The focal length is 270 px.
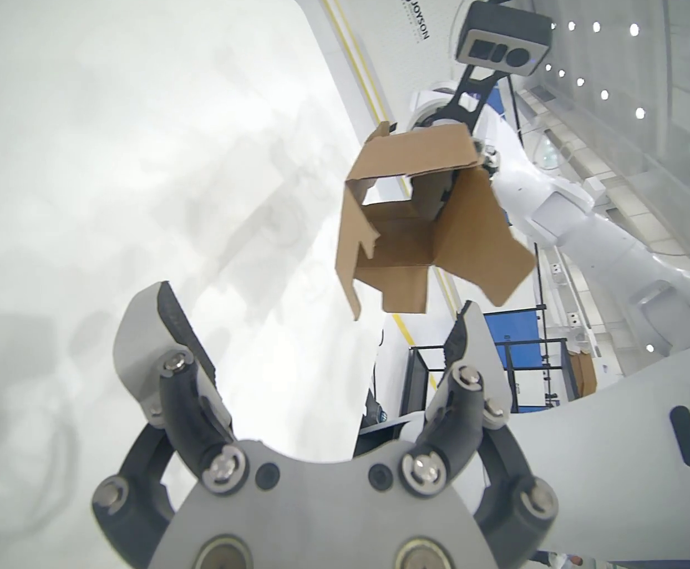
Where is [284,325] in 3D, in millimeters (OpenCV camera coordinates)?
(-73, 50, 316)

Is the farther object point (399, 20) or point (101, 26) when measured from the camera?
point (399, 20)

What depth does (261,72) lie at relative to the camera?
0.348 m

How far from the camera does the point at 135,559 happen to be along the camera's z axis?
45 mm

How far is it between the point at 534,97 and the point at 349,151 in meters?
7.002

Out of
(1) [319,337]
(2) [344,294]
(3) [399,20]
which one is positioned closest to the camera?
(1) [319,337]

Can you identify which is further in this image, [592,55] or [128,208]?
[592,55]

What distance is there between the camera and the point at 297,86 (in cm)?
42.4

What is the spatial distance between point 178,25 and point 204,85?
0.062 meters

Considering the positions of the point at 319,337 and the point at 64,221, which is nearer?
the point at 64,221

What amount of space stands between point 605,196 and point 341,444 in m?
6.132

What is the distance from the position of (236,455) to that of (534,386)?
4390 mm

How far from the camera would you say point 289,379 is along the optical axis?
1.011 ft

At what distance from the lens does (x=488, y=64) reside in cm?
21.5

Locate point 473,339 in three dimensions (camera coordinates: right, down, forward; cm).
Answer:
(4.9, 2.1, 10.3)

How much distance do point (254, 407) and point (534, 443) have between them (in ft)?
1.429

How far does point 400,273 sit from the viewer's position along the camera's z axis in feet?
0.693

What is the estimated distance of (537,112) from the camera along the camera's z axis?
523.4cm

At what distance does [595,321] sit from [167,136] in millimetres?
5644

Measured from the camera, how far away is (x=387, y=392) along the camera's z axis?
6.201 ft

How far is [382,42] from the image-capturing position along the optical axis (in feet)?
7.699

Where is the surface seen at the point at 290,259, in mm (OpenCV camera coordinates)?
(-71, -32, 347)

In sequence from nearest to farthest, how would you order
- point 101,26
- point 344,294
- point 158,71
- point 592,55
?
point 101,26, point 158,71, point 344,294, point 592,55
